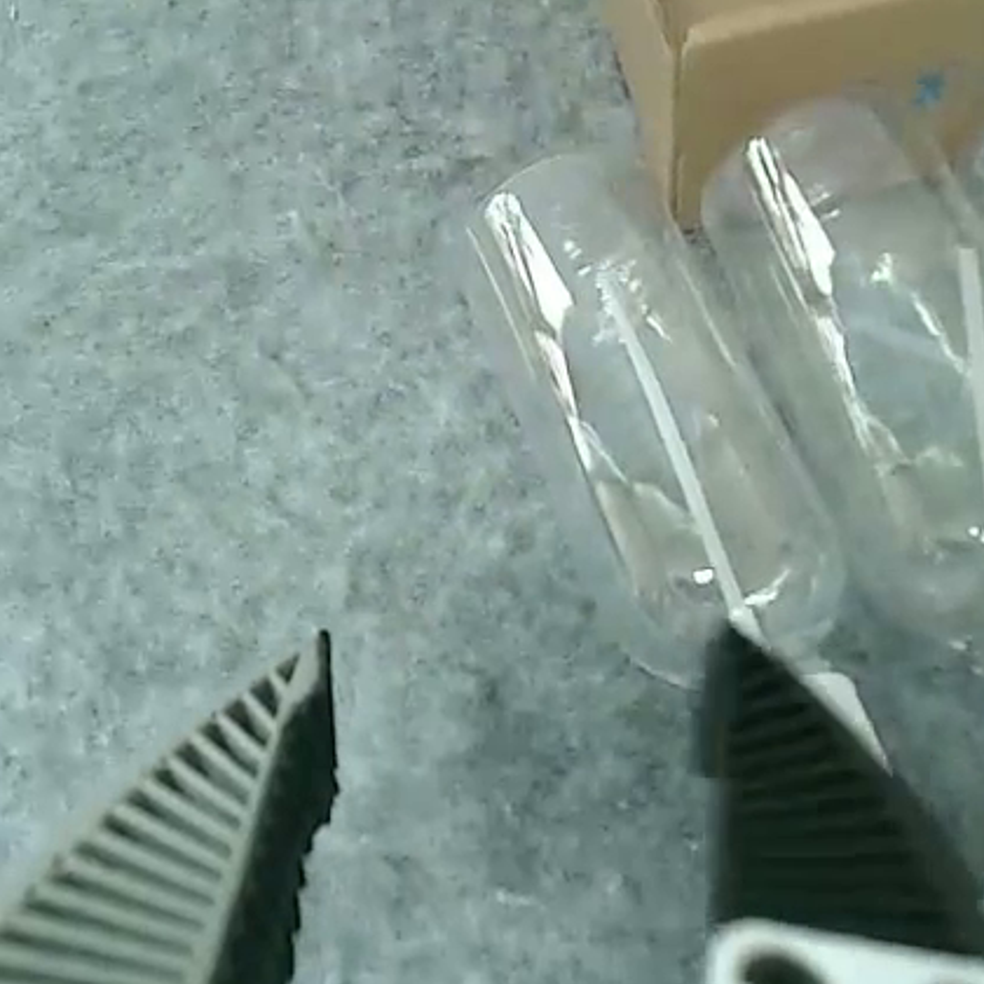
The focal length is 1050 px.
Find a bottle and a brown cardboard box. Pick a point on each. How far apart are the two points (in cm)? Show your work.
Bottle: at (680, 490), depth: about 19.0 cm
Brown cardboard box: at (945, 33), depth: about 19.6 cm
Difference across the image: about 9.8 cm
Depth difference = 19.6 - 19.0 = 0.6 cm
Total distance = sqrt(difference across the image^2 + depth difference^2) = sqrt(9.8^2 + 0.6^2) = 9.8 cm
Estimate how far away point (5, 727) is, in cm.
20.6
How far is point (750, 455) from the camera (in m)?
0.190
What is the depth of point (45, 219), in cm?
24.5
